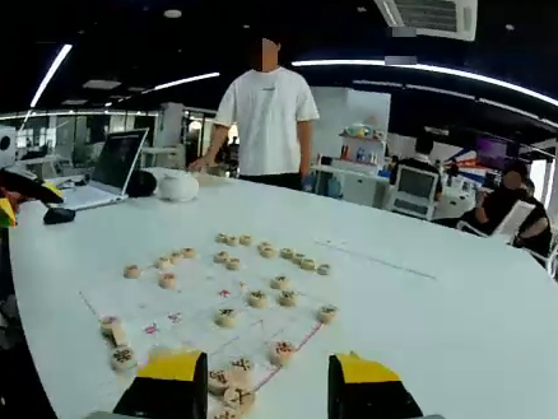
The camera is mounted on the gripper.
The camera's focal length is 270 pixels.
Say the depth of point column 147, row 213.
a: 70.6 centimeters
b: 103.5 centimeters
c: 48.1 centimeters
a
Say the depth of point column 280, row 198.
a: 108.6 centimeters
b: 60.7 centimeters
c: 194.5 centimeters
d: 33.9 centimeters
a
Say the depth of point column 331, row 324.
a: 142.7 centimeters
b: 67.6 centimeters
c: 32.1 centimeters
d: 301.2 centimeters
c
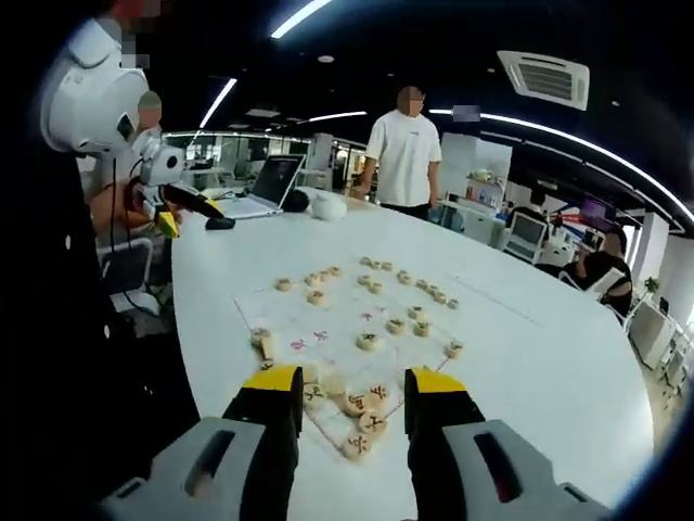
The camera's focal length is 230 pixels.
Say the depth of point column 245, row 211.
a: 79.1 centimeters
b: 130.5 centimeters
a
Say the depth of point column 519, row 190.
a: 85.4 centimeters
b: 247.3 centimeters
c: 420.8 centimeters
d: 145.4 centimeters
c
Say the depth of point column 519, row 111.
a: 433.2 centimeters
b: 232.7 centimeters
b
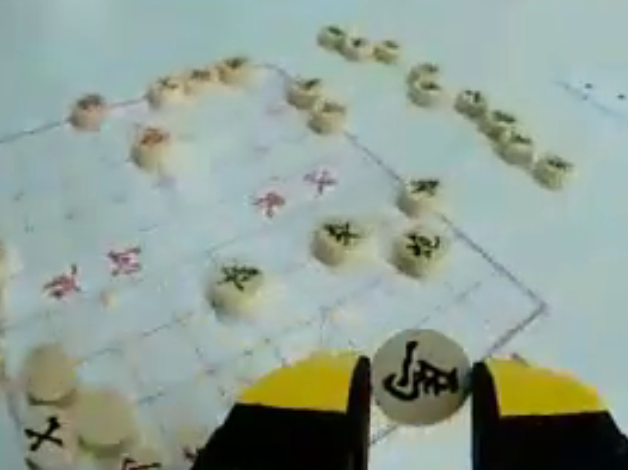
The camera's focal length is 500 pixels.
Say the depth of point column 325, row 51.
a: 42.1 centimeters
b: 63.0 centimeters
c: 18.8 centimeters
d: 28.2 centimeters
a
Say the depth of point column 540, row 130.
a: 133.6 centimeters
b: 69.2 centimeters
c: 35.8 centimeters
c
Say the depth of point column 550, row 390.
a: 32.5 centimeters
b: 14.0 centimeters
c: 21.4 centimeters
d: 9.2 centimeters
d
